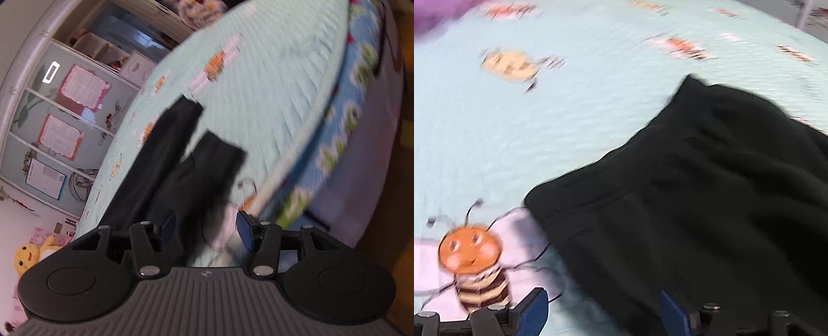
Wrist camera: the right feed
**Question:** Tell me the distance between the camera and the bee-print bedspread near (445, 131). (in millimetres) Tell me briefly.
**Answer:** Maybe 309 mm.

**Question:** Tell me the distance between the camera and pixel (471, 12). (in millimetres) Tell me briefly.
**Answer:** Maybe 609 mm.

**Question:** Tell me the distance between the camera and pixel (447, 104). (in millimetres) Tell me briefly.
**Answer:** Maybe 347 mm.

